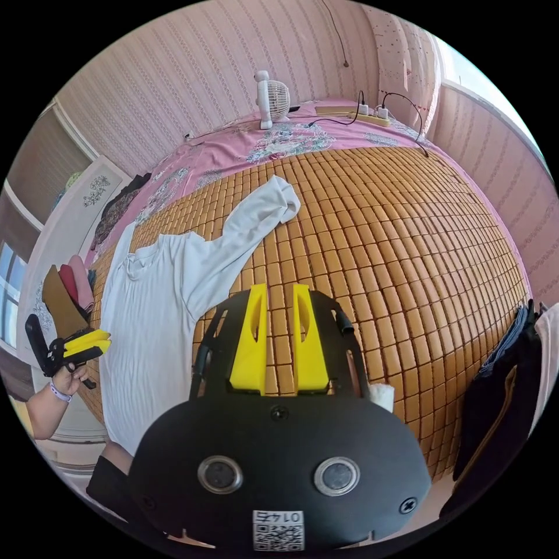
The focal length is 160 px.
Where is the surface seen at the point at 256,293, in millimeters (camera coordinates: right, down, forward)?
(-15, 6, 103)

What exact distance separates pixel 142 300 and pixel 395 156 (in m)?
0.822

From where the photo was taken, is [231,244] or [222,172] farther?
[222,172]

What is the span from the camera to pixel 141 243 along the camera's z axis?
44.5 centimetres

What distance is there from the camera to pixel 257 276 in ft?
0.893

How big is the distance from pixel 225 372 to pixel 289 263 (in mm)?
219

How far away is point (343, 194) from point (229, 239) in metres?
0.254

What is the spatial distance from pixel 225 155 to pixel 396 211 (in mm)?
665

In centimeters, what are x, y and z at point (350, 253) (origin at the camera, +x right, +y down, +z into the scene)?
(11.0, -4.8, 24.3)

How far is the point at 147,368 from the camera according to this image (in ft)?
0.848

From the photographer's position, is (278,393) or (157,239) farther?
(157,239)

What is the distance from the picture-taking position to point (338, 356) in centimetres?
6.6

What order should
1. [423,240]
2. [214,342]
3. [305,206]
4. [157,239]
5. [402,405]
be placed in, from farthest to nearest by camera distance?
[157,239] → [305,206] → [423,240] → [402,405] → [214,342]

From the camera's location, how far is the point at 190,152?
73.5 centimetres

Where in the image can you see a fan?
[272,99]

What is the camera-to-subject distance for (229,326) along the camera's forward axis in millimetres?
80

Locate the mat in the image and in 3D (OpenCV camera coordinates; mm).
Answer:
[396,244], at (192, -65, 228)

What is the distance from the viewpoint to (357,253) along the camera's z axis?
24.1cm

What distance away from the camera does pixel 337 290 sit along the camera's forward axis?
0.227m
